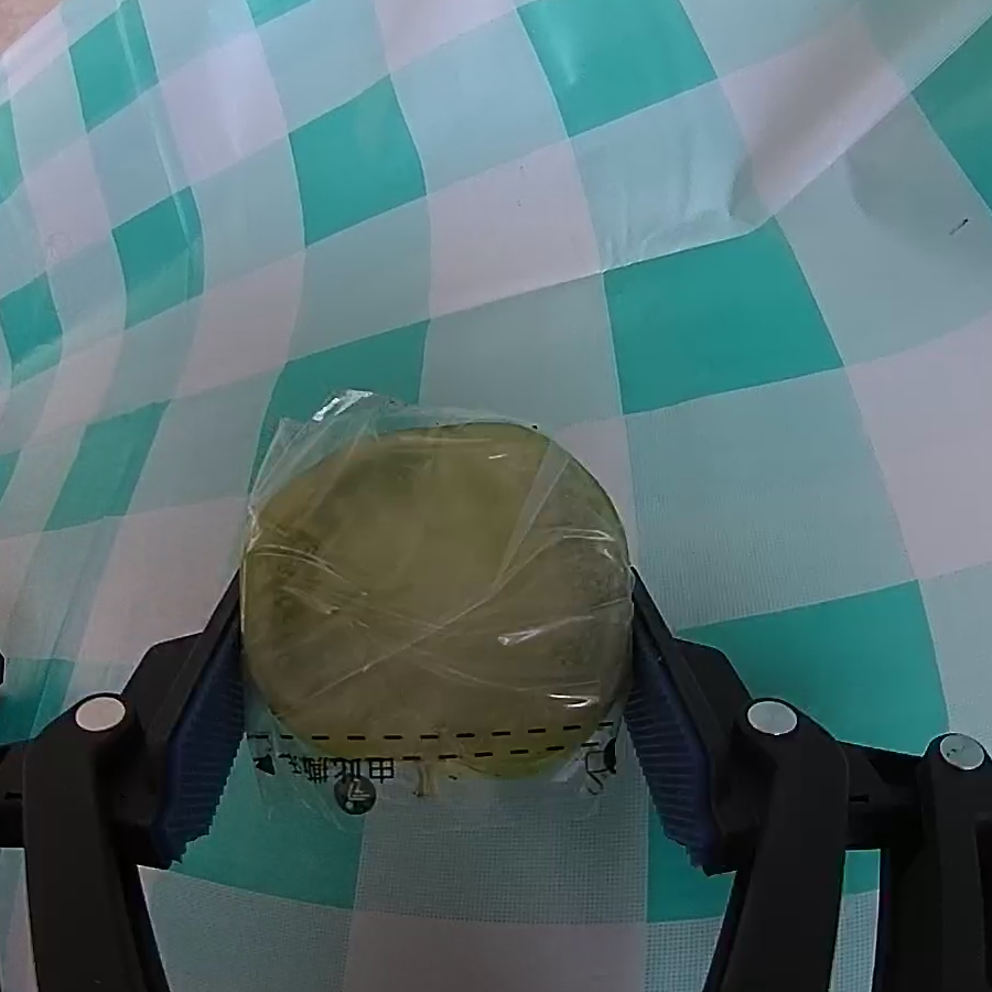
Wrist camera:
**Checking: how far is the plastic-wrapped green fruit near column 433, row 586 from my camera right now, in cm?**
9.9 centimetres

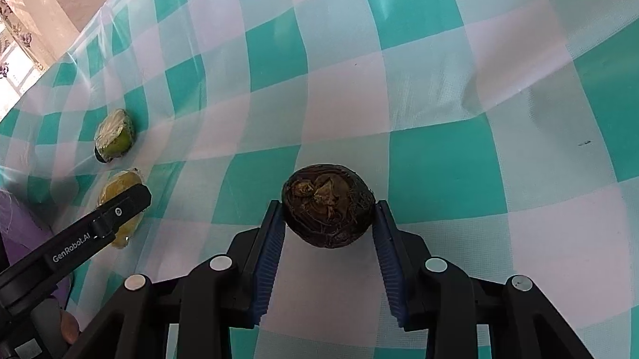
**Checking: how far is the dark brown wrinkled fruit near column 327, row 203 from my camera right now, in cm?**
10.5 centimetres

